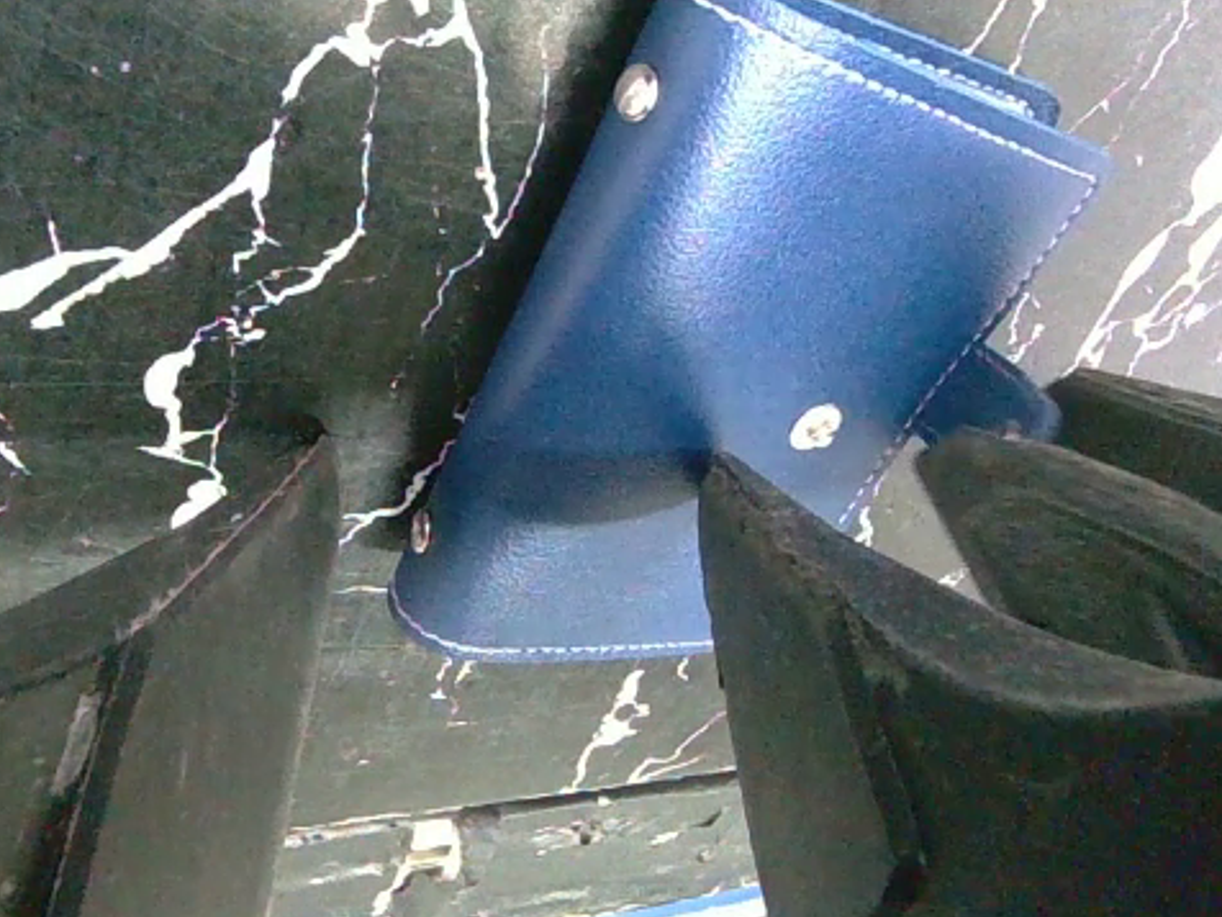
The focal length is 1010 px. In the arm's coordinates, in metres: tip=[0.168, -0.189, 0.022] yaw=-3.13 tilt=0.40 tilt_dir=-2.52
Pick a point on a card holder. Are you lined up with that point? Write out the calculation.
Card holder: pixel (750, 278)
Where the gripper would land: (513, 466)
Gap right in the image ≈ 0.028 m
Gap up in the image ≈ 0.034 m
Image right, in the arm's axes = (cos(yaw), sin(yaw)) = (cos(-3.13), sin(-3.13)) = (-1.000, -0.012)
Image up, in the arm's axes = (-sin(yaw), cos(yaw)) = (0.012, -1.000)
Move = gap right × image right + gap up × image up = 0.028 × (-1.000, -0.012) + 0.034 × (0.012, -1.000) = (-0.028, -0.034) m
New position = tip + move = (0.168, -0.189) + (-0.028, -0.034) = (0.140, -0.223) m
Length of the move = √((-0.028)² + (-0.034)²) = 0.044 m
Lined up (within 0.02 m)? 0.044 ≥ 0.02, so no
